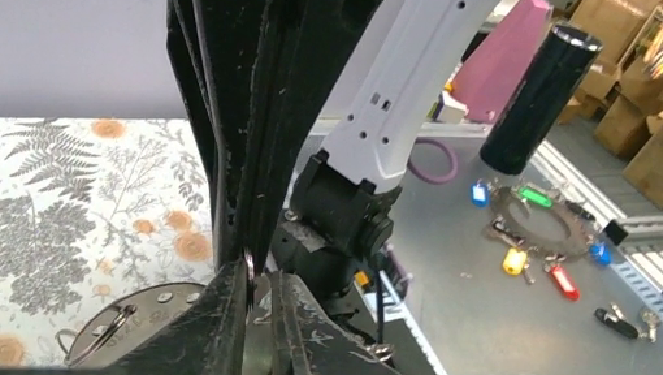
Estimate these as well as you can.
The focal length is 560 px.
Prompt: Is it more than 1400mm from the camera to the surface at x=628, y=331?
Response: no

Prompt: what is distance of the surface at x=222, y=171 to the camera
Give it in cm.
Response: 13.8cm

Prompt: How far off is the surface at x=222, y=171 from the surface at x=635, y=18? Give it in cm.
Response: 372.8cm

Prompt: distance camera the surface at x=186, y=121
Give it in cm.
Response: 72.8cm

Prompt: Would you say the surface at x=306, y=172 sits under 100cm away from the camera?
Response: yes

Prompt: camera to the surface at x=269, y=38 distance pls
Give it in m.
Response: 0.122m

